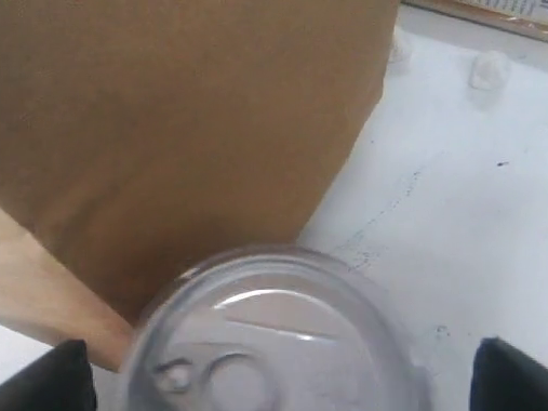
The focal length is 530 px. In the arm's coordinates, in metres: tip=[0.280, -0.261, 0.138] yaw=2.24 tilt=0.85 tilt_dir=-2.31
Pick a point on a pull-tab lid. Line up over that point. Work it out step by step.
Pull-tab lid: at (272, 390)
Where the gripper would land: (286, 381)
Offset right in the image ≈ -0.003 m
Offset up in the image ≈ -0.002 m
Image right, in the arm's axes = (cos(yaw), sin(yaw)) = (cos(2.24), sin(2.24)) = (-0.620, 0.784)
Image up, in the arm's axes = (-sin(yaw), cos(yaw)) = (-0.784, -0.620)
Move = offset right × image right + offset up × image up = -0.003 × (-0.620, 0.784) + (-0.002) × (-0.784, -0.620) = (0.003, -0.001) m
Target = tip + move = (0.280, -0.261) + (0.003, -0.001) = (0.283, -0.262) m
Distance to move = √(0.003² + (-0.001)²) = 0.003 m
Lined up before moving (within 0.02 m)? 0.003 < 0.02, so yes
